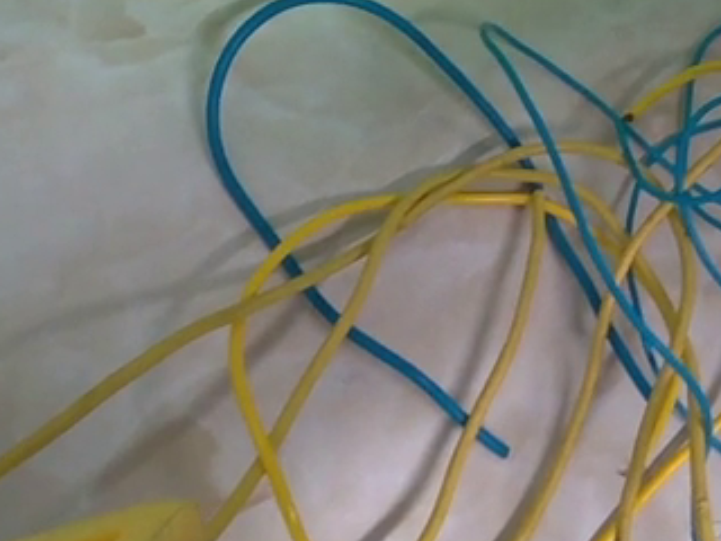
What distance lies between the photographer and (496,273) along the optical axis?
21.5 centimetres

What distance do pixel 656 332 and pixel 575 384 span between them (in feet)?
0.087

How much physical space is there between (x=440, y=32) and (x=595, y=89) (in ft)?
0.148

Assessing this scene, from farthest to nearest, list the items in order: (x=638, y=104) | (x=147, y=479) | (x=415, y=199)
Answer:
(x=638, y=104) > (x=415, y=199) > (x=147, y=479)

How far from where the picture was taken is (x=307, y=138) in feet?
0.704

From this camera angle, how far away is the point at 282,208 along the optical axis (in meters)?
0.209

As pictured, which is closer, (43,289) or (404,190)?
(43,289)

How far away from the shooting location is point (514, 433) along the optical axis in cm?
20.5

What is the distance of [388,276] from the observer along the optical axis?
0.210m

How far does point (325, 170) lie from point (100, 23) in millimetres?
62

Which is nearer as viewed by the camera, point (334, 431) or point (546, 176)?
point (334, 431)

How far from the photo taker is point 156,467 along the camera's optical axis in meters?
0.190

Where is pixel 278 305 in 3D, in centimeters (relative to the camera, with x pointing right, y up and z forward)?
(-1.8, -0.8, 20.3)

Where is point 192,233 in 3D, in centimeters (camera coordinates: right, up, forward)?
(-3.7, 0.9, 20.4)

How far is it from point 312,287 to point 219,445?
39 mm

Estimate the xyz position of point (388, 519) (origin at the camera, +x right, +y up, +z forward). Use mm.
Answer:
(7, -54, 195)

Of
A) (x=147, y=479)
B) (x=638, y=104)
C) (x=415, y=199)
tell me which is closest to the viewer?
(x=147, y=479)

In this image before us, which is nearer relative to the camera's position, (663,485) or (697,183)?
(663,485)

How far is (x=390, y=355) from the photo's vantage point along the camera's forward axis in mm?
197

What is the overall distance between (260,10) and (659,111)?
11.0 centimetres

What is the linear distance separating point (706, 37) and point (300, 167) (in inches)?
5.00

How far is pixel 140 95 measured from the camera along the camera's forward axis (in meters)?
0.210

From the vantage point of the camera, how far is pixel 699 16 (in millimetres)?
247
